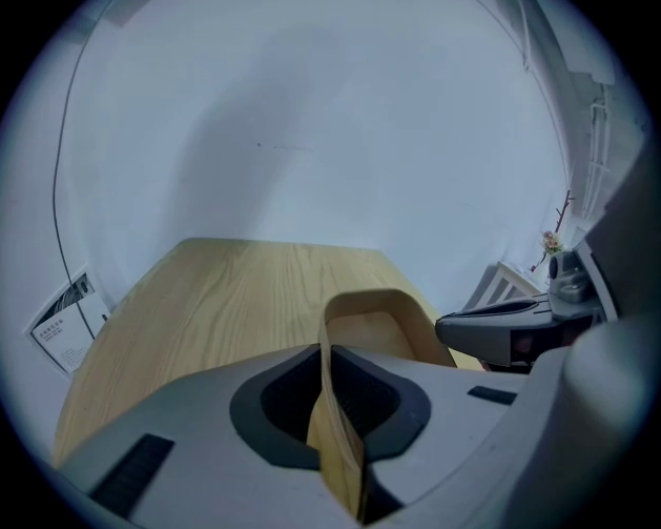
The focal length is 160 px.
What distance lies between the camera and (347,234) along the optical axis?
0.462m

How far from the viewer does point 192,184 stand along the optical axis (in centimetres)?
29.4

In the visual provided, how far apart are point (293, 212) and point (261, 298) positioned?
0.244 meters

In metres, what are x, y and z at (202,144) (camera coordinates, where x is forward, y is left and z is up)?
(0.255, 0.300, 0.282)

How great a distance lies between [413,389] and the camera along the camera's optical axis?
4.9 cm

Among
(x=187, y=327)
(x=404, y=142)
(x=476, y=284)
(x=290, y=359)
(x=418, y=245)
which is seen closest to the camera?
(x=290, y=359)

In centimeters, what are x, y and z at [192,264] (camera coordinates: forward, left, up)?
(27.2, 29.0, 0.0)

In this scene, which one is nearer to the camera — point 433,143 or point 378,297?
point 378,297

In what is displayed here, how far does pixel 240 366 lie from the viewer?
0.067m

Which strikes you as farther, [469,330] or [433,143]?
[433,143]

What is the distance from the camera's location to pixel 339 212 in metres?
0.424

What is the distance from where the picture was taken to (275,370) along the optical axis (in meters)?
0.068

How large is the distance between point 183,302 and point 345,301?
25.2cm

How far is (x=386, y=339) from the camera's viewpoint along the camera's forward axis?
6.20 inches

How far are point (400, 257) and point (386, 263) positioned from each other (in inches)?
5.76

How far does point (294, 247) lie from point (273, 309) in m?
0.217

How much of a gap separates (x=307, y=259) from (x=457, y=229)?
2.033 feet

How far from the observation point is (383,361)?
0.250 ft

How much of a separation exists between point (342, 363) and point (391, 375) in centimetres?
3.5

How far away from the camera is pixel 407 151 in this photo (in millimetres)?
367

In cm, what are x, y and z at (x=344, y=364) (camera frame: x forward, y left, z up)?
(8.6, -0.8, -6.0)

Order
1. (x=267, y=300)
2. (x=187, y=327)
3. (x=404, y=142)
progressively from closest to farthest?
(x=187, y=327)
(x=267, y=300)
(x=404, y=142)

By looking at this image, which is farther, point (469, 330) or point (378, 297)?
point (378, 297)
